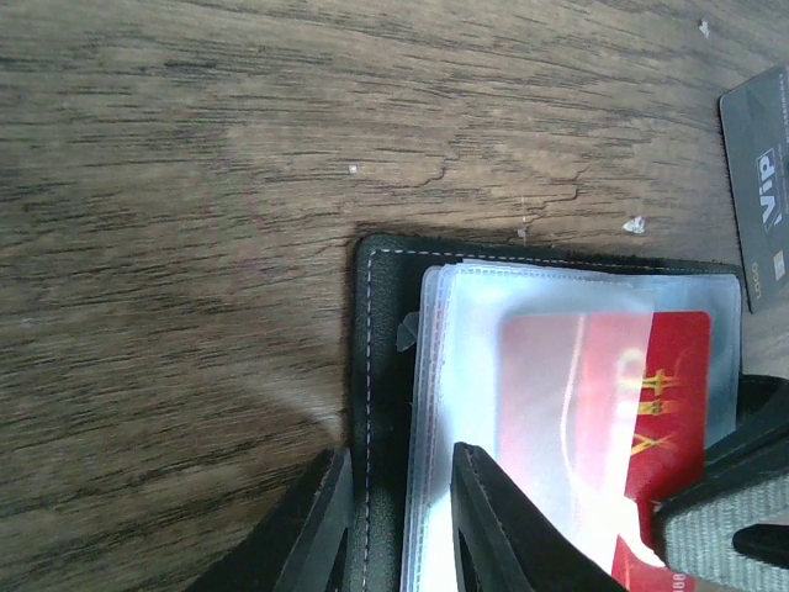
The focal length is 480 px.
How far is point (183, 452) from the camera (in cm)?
8.2
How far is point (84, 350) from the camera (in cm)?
7.4
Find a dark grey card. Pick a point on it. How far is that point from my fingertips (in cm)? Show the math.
Where the fingertips would meet: at (402, 476), depth: about 9.5 cm
Dark grey card: at (758, 185), depth: about 18.4 cm
Forward = object depth - fingertip depth = 18.4 - 9.5 = 8.9 cm
Right of the fingertips: about 13.8 cm
Down from the fingertips: about -7.9 cm
Straight-line distance = sqrt(forward^2 + right^2 + down^2) = sqrt(8.9^2 + 13.8^2 + (-7.9)^2) = 18.2 cm
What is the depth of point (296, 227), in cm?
9.0
